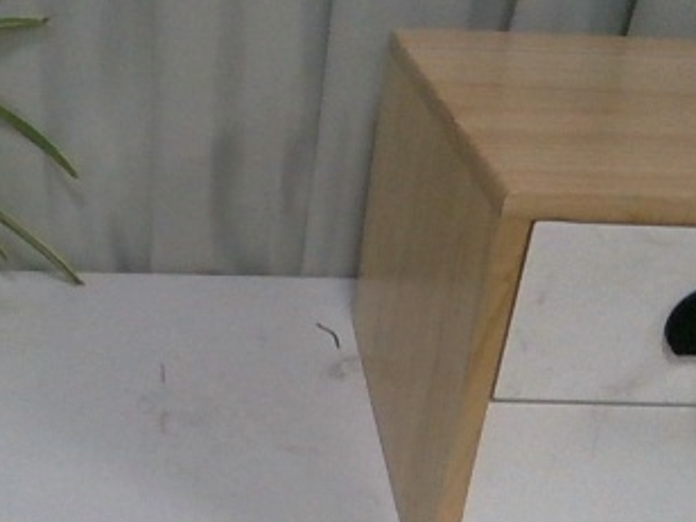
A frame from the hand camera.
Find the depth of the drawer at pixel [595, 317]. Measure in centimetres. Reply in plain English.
The range from the camera to the drawer at pixel [595, 317] is 36.4 centimetres.
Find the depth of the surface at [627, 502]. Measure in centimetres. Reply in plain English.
The range from the camera to the surface at [627, 502] is 41.4 centimetres.
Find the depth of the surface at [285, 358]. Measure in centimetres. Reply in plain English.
The range from the camera to the surface at [285, 358] is 60.6 centimetres.
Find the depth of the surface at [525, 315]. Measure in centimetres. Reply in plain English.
The range from the camera to the surface at [525, 315] is 35.8 centimetres.
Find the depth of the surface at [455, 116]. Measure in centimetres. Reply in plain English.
The range from the camera to the surface at [455, 116] is 41.1 centimetres.
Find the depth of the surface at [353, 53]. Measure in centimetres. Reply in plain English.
The range from the camera to the surface at [353, 53] is 60.2 centimetres.
